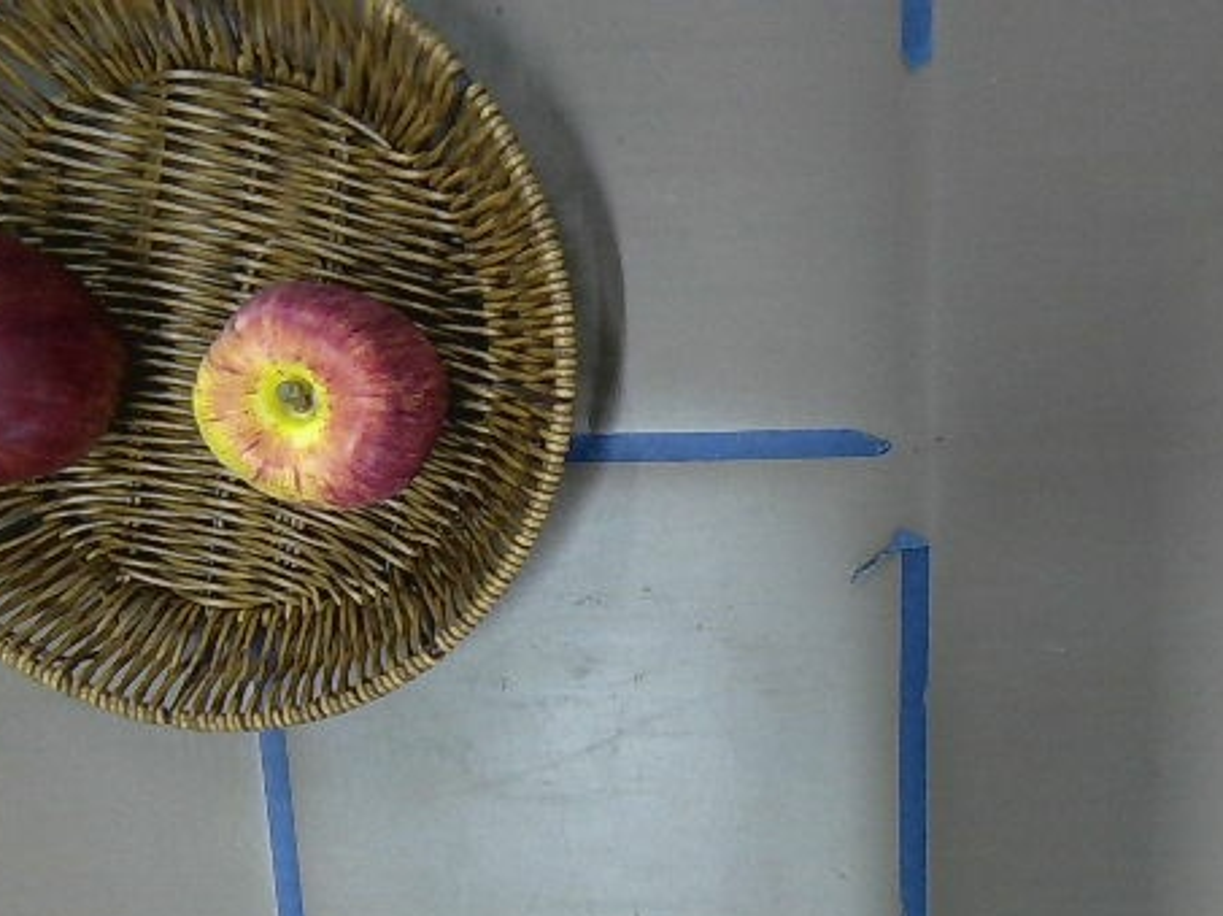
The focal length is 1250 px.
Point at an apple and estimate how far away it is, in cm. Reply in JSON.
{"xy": [322, 393], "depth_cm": 37.0}
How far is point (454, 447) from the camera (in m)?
0.435
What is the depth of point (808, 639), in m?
0.449
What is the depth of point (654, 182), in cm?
41.6
